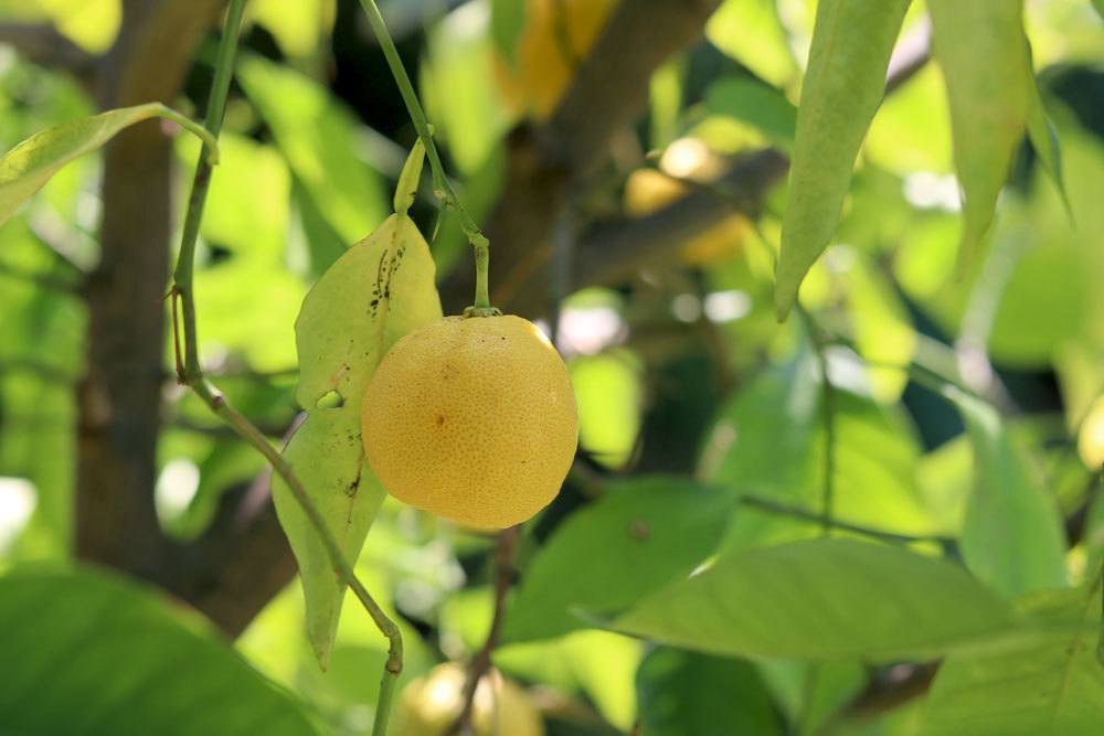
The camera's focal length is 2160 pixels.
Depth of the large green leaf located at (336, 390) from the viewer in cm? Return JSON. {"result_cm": 55.8}
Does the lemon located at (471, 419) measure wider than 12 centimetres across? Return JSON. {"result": false}
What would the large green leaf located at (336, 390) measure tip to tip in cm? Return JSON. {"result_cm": 11.6}
